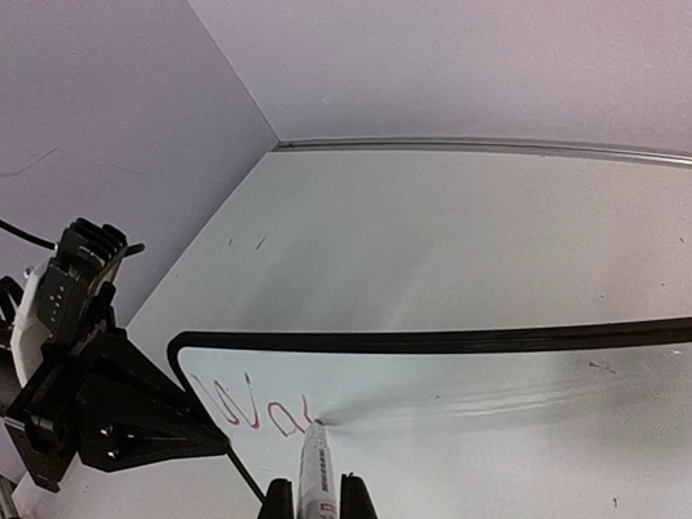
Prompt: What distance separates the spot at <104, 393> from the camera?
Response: 19.5 cm.

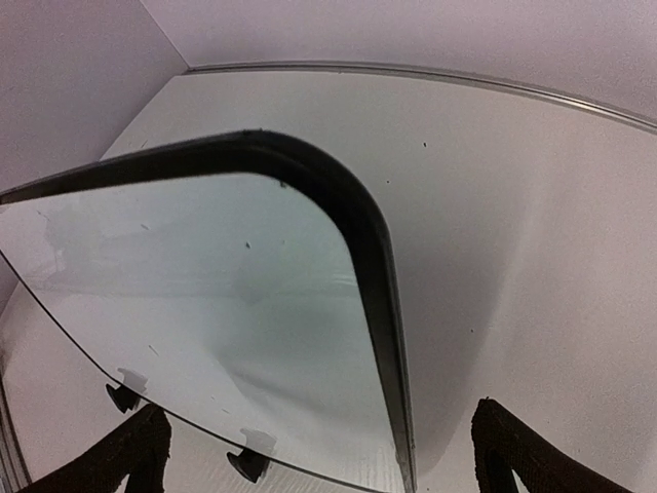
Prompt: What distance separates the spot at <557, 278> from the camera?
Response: 21.0 cm.

